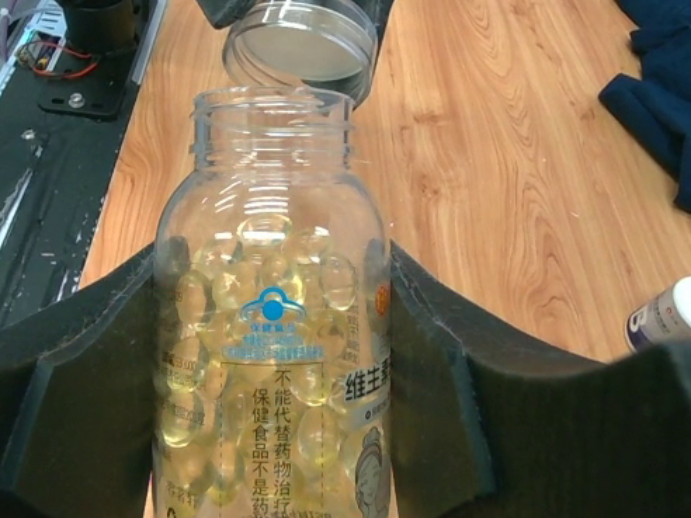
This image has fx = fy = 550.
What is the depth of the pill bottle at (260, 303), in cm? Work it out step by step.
Physical span ≈ 4.5 cm
Endpoints: (159, 303), (389, 303)
Span in pixels = 389 − 159 = 230 px
Distance = focal length × physical span / span in pixels = 550 × 4.5 / 230 = 10.8 cm
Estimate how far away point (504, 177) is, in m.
0.510
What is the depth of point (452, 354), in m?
0.070
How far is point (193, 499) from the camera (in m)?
0.099
